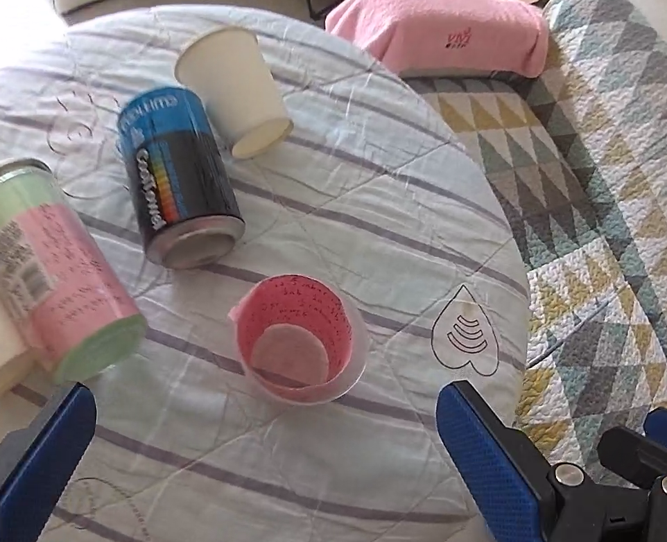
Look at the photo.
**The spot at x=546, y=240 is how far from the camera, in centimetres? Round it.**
90cm

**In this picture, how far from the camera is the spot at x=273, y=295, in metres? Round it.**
0.24m

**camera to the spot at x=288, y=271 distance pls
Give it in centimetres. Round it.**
30cm

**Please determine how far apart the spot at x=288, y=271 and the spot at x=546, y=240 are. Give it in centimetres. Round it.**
81cm

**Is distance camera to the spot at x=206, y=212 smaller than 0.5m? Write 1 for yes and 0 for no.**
1

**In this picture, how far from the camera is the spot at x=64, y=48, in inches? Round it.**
13in

